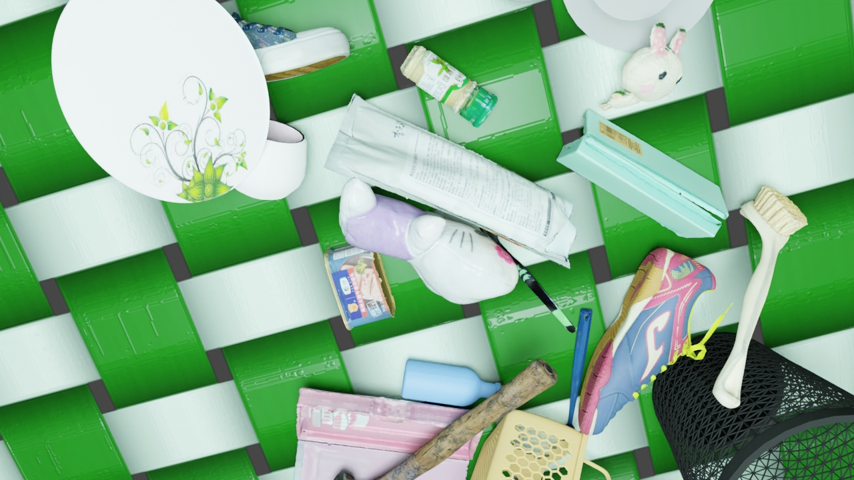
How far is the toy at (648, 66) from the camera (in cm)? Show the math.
Edges: (682, 29), (623, 107)
Physical span parallel to the image plane: about 10.6 cm
Span in the image = sqrt((682 - 623)^2 + (107 - 29)^2) = 98 px
Focal length: about 610 px
Depth = focal length * physical span / span in the image = 610 * 10.6 / 98 = 66.0 cm
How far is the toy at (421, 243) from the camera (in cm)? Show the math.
Edges: (340, 195), (511, 292)
Physical span parallel to the image plane: about 21.6 cm
Span in the image = sqrt((511 - 340)^2 + (292 - 195)^2) = 197 px
Depth = focal length * physical span / span in the image = 610 * 21.6 / 197 = 66.9 cm
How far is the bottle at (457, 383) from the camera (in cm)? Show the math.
Edges: (403, 375), (499, 388)
Physical span parallel to the image plane: about 12.2 cm
Span in the image = sqrt((499 - 403)^2 + (388 - 375)^2) = 97 px
Depth = focal length * physical span / span in the image = 610 * 12.2 / 97 = 76.7 cm
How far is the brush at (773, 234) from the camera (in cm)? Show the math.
Edges: (786, 197), (713, 395)
Physical span parallel to the image plane: about 22.2 cm
Span in the image = sqrt((786 - 713)^2 + (395 - 197)^2) = 211 px
Depth = focal length * physical span / span in the image = 610 * 22.2 / 211 = 64.2 cm
